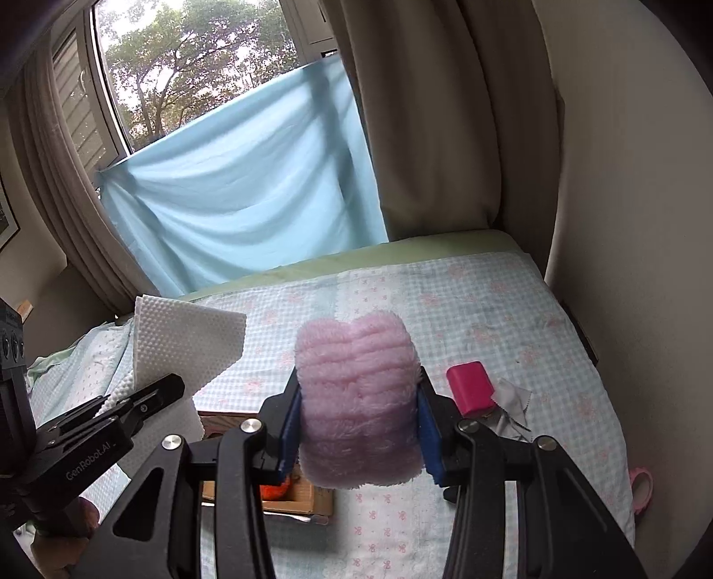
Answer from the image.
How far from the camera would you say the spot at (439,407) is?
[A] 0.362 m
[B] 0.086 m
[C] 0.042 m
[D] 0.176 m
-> B
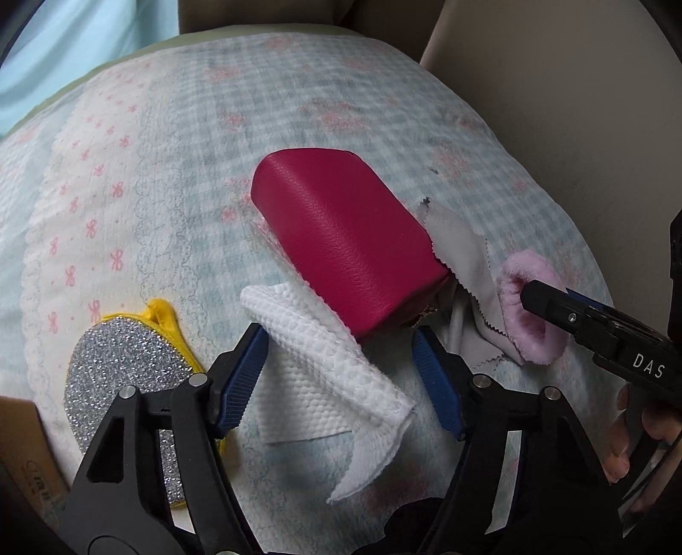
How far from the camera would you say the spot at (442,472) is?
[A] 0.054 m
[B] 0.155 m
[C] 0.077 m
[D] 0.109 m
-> D
